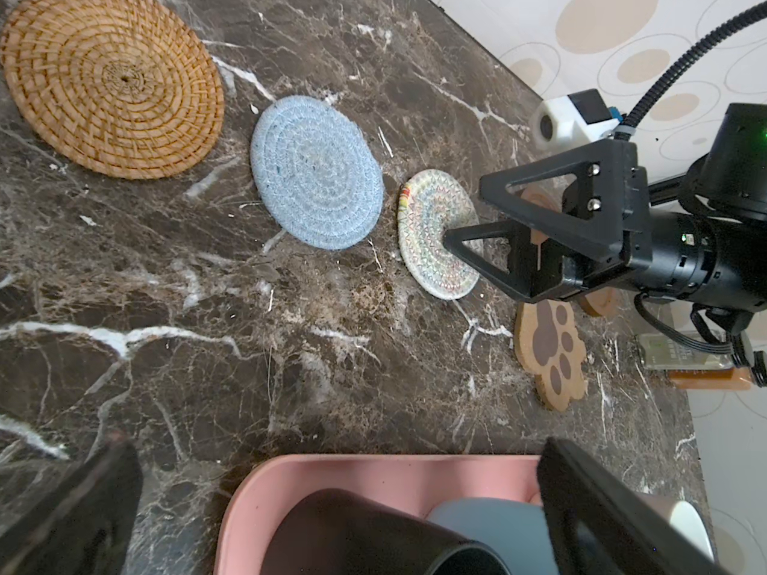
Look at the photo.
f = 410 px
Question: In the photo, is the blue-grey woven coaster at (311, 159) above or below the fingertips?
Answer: above

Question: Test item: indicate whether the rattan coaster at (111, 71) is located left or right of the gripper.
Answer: left

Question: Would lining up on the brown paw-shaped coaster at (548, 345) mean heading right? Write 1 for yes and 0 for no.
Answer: 1

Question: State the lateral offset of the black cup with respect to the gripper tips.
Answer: 0.006 meters to the right

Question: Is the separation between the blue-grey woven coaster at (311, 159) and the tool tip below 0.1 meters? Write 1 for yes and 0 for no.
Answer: 0

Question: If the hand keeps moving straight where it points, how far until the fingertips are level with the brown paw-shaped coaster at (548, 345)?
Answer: 0.254 meters

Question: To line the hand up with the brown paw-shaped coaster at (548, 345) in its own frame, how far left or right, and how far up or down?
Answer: 0.213 meters to the right, 0.189 meters down

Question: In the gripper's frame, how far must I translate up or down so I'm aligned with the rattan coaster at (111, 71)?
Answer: 0.064 meters up

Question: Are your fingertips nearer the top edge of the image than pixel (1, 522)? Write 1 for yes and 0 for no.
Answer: 1

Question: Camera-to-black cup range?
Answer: 0.177 meters

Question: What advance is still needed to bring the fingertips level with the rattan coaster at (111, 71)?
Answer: 0.168 meters

